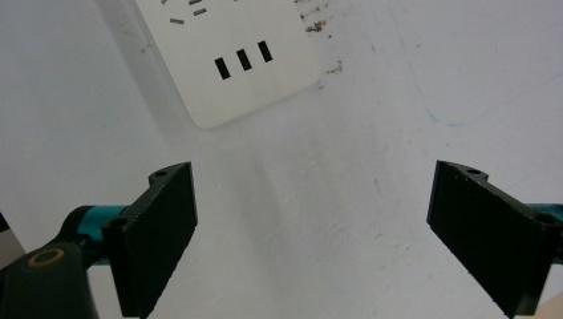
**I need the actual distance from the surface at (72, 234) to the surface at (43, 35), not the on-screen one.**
17.1 centimetres

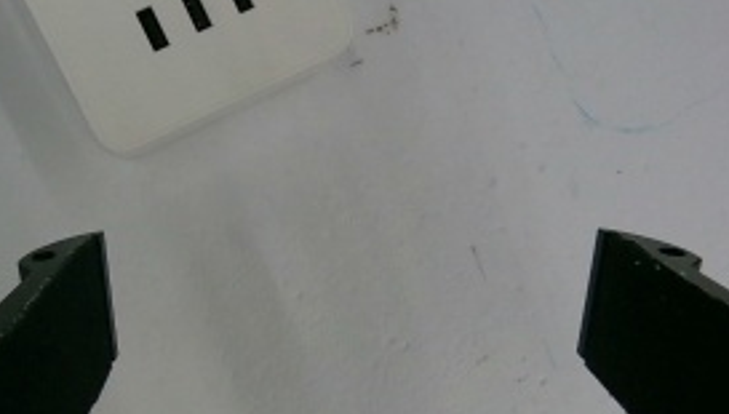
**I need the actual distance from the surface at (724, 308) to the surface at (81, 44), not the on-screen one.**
15.9 centimetres

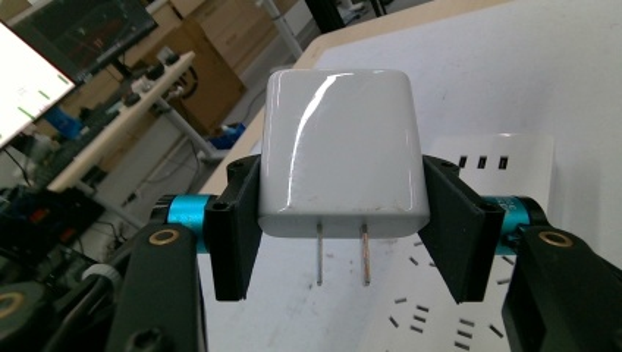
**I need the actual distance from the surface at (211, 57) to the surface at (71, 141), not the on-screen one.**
136.2 centimetres

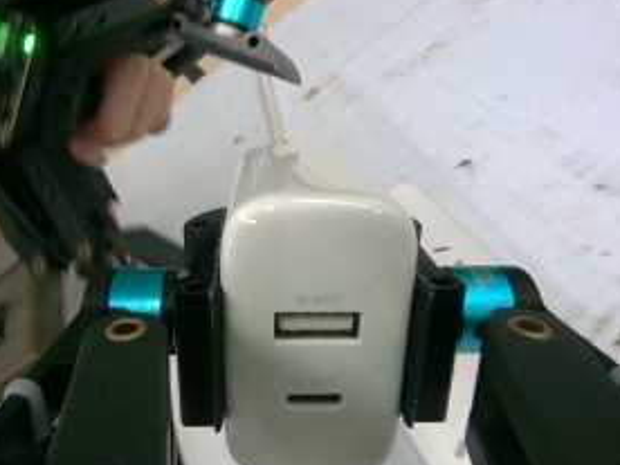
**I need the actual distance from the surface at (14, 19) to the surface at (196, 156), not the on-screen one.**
30.6 centimetres

